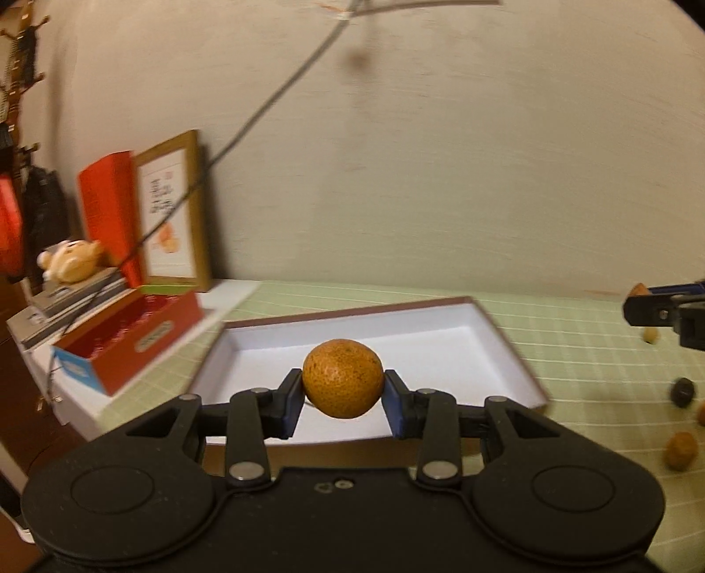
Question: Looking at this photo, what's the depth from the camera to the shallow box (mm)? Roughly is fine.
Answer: 312 mm

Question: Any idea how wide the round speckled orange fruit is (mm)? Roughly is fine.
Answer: 34 mm

